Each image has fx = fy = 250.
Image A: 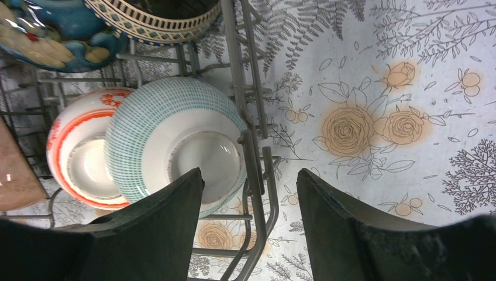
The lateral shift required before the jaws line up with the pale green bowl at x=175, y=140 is 0.04 m to the left.
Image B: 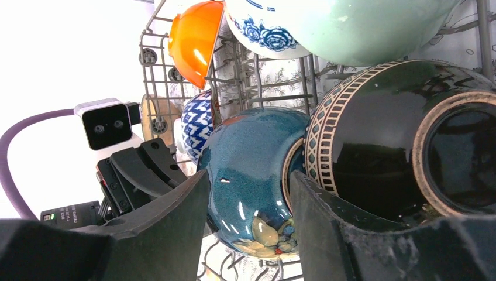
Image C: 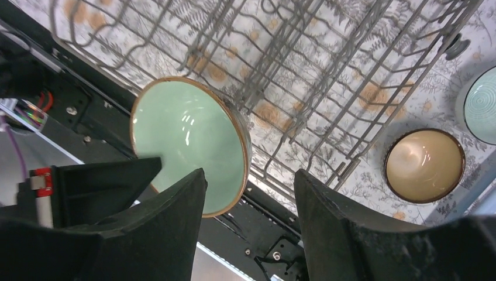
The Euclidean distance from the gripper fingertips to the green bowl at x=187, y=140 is 0.11 m.
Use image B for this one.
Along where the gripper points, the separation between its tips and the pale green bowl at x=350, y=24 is 0.05 m.
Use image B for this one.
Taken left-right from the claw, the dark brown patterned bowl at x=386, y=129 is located 0.06 m to the right.
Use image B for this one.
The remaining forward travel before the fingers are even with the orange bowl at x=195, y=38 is 0.21 m.
